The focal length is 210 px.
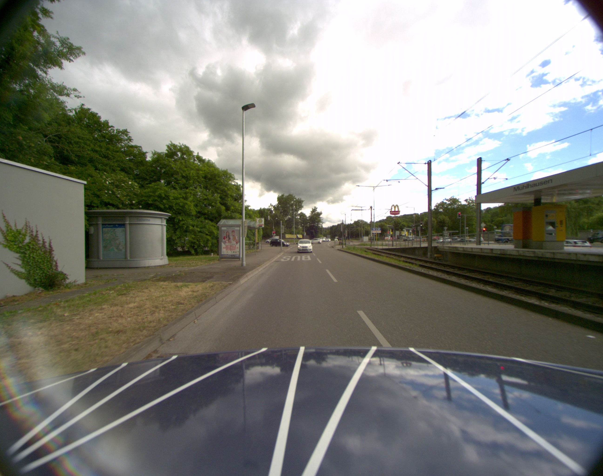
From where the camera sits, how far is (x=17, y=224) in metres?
5.50

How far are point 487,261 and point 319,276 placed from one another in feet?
28.4

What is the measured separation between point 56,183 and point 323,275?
31.1 feet

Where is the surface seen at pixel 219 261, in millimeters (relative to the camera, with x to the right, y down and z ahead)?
(-5328, 1495, 13684)

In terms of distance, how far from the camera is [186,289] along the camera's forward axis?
6422mm

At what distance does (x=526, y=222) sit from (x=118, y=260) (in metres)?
19.8

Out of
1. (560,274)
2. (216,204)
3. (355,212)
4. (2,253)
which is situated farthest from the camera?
(355,212)

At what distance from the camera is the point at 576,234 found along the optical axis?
52018 millimetres

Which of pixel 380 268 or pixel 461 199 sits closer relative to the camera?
pixel 380 268

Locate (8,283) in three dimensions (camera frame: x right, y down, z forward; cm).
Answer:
(-730, 115, 530)

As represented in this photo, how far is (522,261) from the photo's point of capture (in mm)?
8141

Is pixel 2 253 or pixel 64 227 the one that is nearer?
pixel 2 253

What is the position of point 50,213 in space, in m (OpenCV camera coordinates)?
(-7.33, -0.69, 6.24)

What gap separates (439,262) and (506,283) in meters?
6.32

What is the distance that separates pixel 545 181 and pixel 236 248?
47.7 feet

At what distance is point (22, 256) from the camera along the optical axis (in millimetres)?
5547

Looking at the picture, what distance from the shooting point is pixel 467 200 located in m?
77.1

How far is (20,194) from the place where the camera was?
220 inches

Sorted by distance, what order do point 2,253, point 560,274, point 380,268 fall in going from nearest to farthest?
1. point 2,253
2. point 560,274
3. point 380,268

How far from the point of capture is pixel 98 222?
1047 cm

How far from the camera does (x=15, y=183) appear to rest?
5508mm

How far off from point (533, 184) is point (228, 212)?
788 inches
